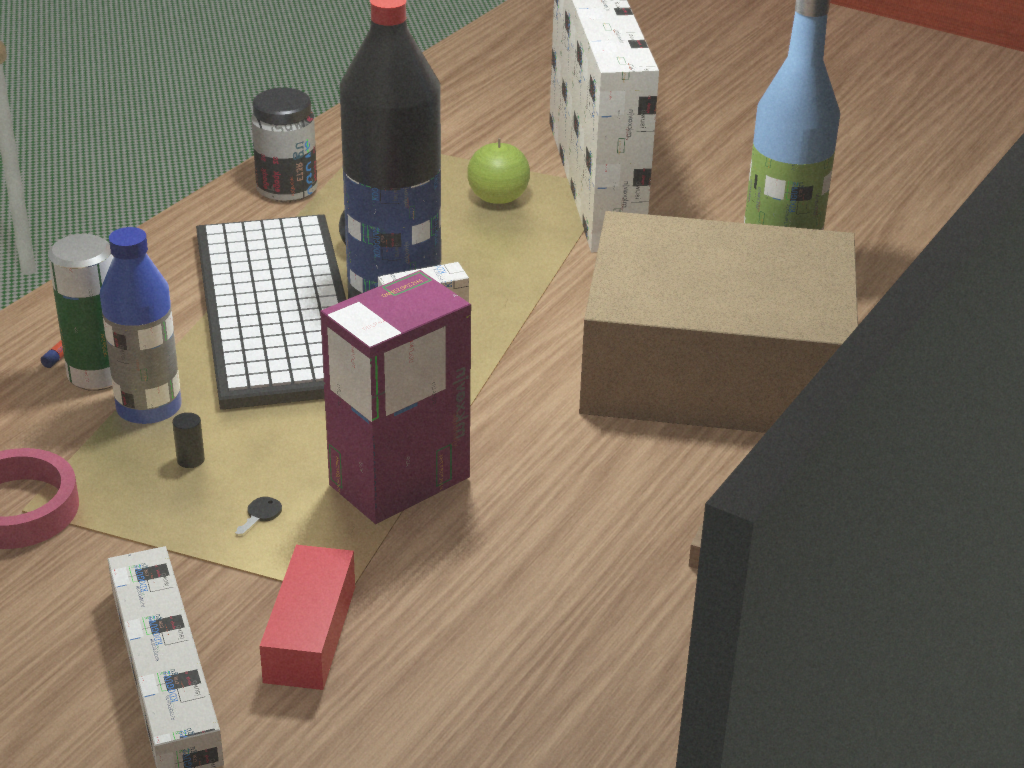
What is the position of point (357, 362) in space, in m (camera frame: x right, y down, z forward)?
(-0.117, -0.016, 1.300)

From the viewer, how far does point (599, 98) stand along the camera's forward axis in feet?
5.348

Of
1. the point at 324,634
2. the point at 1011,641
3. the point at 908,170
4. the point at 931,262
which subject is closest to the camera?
the point at 931,262

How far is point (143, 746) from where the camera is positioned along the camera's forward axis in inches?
46.66

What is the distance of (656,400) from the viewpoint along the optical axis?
148.7 centimetres

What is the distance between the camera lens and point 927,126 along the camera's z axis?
1.972 metres

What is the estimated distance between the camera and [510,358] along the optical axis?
1575 millimetres

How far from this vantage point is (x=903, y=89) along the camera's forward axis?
2.049 metres

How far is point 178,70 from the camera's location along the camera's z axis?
13.217 ft

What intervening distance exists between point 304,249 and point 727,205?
0.452m

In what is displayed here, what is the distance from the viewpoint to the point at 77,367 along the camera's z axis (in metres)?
1.504

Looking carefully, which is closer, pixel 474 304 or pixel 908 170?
pixel 474 304

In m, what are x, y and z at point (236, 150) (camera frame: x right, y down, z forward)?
(-0.595, -0.504, 3.714)

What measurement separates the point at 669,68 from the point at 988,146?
0.393m

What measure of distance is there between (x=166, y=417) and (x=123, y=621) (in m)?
0.288

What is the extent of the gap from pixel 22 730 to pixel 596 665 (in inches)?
16.07

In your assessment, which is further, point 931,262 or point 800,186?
point 800,186
